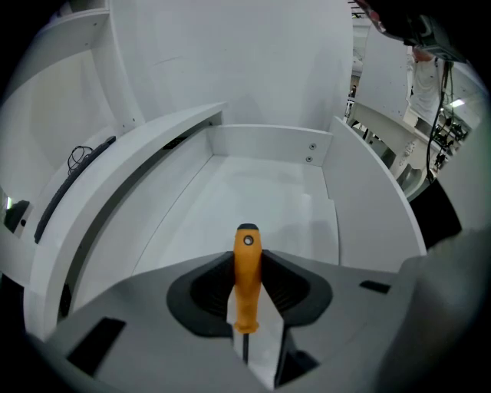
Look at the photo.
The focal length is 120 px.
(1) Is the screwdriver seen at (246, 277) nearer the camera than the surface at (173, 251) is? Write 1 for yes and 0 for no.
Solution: 1
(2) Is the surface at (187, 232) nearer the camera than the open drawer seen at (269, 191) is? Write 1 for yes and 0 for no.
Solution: 1
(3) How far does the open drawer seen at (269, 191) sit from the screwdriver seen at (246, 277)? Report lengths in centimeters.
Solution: 14.0 cm
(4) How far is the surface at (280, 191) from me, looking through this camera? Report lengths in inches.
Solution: 7.8 in
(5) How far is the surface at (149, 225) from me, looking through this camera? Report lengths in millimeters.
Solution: 157 mm
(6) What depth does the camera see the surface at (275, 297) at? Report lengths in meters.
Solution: 0.084 m
